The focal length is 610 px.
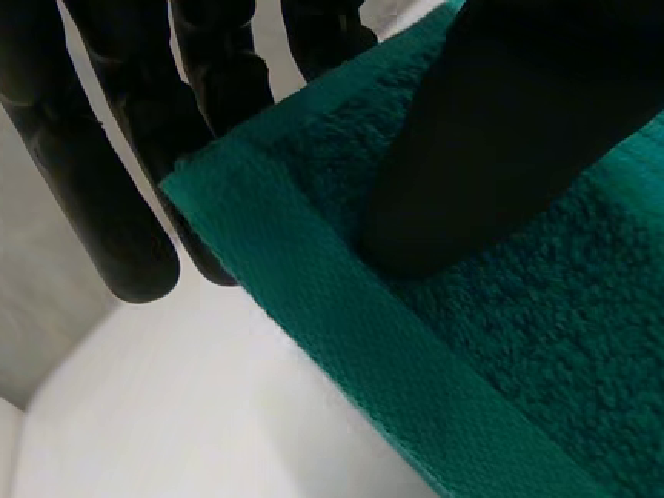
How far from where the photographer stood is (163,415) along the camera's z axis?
1.358 ft

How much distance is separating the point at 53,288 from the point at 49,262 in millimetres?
30

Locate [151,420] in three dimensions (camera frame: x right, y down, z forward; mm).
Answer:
(-131, 124, 422)

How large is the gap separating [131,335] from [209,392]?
8.02 inches

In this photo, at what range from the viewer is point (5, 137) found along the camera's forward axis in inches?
23.16

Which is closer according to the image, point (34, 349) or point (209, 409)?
point (209, 409)

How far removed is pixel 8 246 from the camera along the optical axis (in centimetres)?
61.2

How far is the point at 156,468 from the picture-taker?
0.372m

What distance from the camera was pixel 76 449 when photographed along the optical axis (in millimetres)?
471

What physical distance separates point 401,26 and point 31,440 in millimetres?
576

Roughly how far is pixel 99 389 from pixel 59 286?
0.166 meters

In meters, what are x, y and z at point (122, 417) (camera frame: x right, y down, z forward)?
(-0.165, 0.132, 0.456)

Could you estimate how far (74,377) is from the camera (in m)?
0.598

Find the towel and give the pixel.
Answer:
[606,378]

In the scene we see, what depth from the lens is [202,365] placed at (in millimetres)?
431

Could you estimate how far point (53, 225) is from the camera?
62.4 cm
